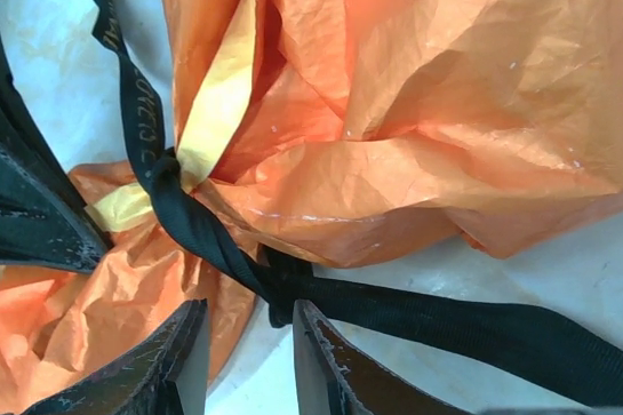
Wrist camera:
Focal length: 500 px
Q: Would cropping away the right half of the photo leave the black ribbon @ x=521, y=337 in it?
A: no
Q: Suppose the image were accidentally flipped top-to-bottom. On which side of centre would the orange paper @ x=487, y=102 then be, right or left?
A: right
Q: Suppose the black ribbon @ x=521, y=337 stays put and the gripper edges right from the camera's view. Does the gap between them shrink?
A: yes
